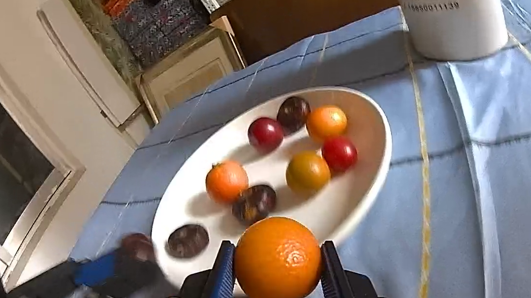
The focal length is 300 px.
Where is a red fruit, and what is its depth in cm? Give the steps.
Pixel: (339, 153)
Edge pixels: (330, 138), (349, 168)
Apparent span = √((349 - 330)² + (168 - 138)²) = 36 px
Physical span ≈ 3.0 cm
Depth = focal length · physical span / apparent span = 300 · 3.0 / 36 = 25.0 cm
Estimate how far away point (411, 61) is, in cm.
34.3
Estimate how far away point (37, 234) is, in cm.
98.2
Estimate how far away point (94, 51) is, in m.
1.272
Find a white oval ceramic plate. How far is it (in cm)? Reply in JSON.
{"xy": [339, 206], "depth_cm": 23.4}
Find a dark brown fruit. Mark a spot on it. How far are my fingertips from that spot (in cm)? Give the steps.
Where the fingertips would meet: at (281, 256), depth ≈ 12.9 cm
Dark brown fruit: at (294, 111), depth ≈ 33.8 cm
Forward = object depth - fingertip depth = 33.8 - 12.9 = 20.9 cm
Right of the fingertips ≈ 1.7 cm
Down from the fingertips ≈ -10.8 cm
Total distance = √(forward² + right² + down²) = √(20.9² + 1.7² + (-10.8)²) = 23.6 cm
